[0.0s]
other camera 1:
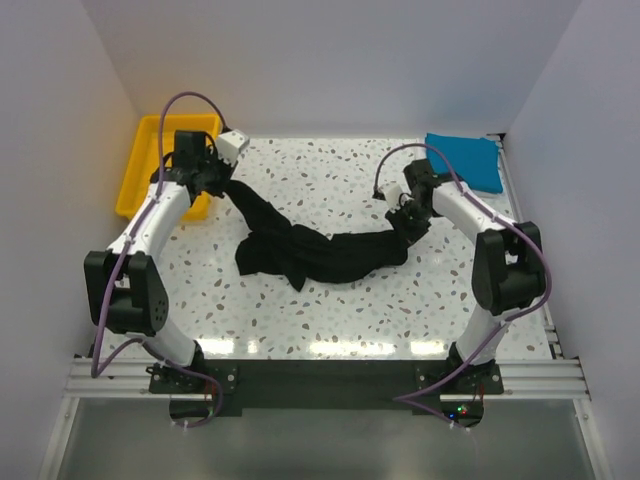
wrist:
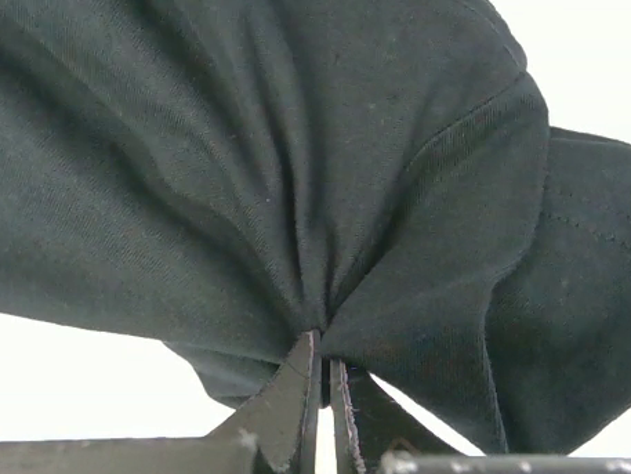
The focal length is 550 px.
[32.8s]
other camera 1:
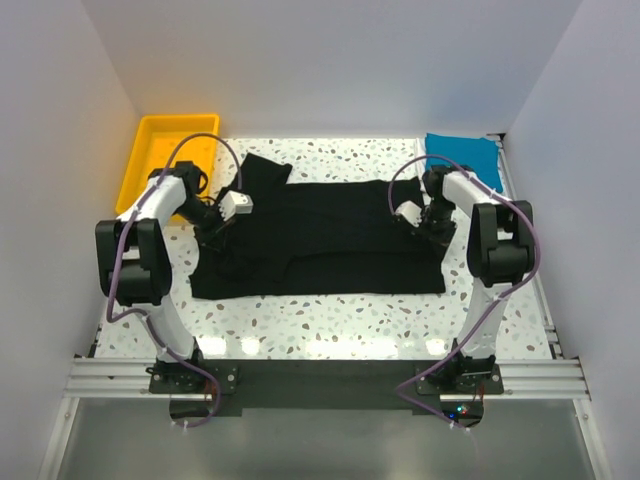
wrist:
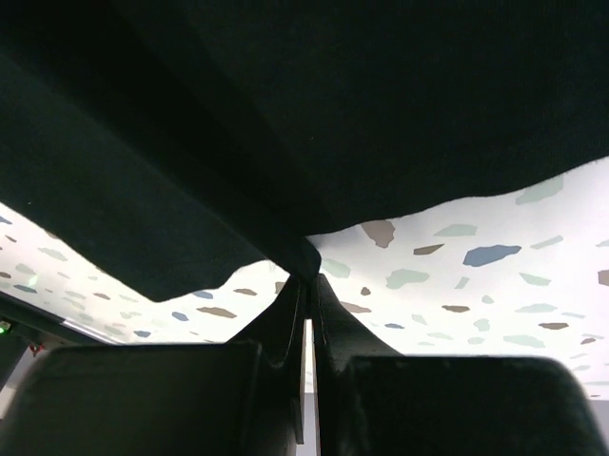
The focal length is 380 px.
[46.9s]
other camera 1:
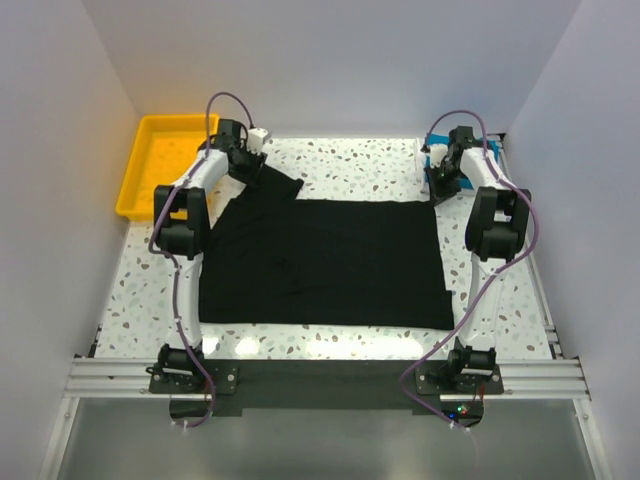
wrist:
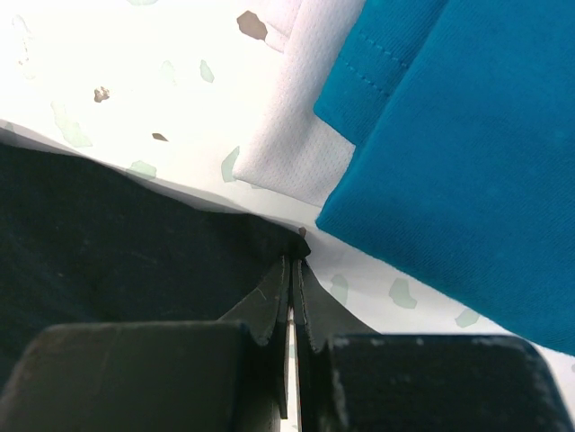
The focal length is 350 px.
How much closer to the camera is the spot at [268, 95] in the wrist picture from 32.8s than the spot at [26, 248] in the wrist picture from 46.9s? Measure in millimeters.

61

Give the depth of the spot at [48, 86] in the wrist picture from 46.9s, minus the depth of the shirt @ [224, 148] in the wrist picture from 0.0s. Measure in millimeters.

-33

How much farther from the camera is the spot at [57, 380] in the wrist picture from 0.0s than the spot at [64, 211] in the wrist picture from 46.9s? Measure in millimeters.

106

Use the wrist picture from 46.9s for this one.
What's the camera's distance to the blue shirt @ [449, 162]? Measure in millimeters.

76

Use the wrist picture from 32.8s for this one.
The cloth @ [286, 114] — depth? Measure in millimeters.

105

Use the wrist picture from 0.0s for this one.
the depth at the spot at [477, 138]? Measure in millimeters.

145

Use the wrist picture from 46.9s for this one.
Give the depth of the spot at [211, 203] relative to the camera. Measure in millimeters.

141

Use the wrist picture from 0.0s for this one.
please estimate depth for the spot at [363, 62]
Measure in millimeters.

145

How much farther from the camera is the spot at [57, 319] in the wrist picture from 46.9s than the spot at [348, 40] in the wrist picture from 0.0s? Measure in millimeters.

39

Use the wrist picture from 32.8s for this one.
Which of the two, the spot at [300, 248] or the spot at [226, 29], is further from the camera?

spot at [300, 248]

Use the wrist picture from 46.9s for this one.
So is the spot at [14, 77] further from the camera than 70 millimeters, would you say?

Yes

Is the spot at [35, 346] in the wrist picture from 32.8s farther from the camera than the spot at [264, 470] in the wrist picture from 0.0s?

Yes

